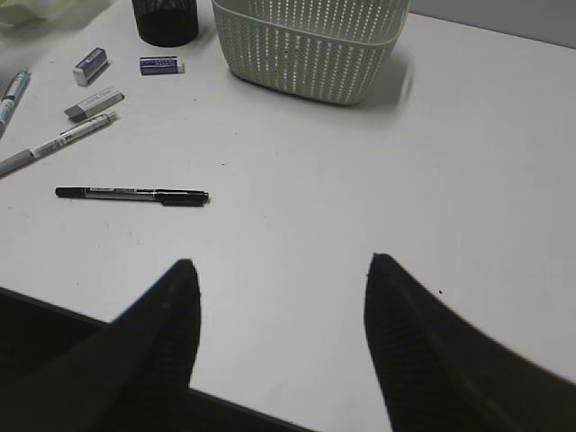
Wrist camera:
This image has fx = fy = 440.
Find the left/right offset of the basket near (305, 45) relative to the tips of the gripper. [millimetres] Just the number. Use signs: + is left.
-27
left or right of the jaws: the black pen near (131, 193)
left
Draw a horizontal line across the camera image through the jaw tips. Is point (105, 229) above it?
yes
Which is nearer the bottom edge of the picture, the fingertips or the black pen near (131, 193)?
the fingertips
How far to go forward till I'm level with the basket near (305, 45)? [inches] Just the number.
14.7
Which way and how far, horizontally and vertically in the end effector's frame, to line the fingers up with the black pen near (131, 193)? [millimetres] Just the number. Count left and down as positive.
[137, 90]
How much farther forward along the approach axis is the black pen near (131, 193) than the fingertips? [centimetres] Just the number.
27.6
